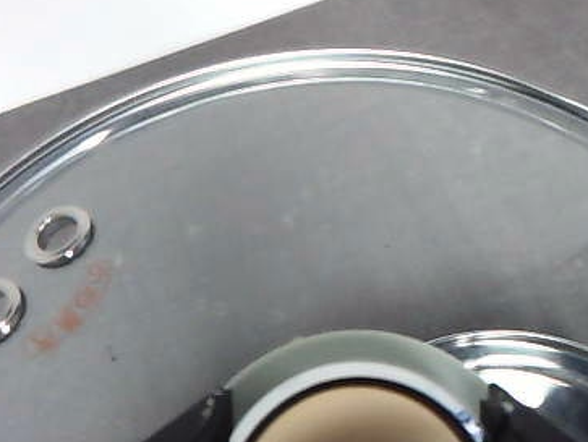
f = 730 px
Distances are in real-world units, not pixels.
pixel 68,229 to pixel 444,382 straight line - 13.6 cm.
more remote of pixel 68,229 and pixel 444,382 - Pixel 68,229.
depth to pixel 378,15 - 73.5 cm.
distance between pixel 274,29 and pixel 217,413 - 66.8 cm.
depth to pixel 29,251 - 20.9 cm.
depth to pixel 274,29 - 74.8 cm.
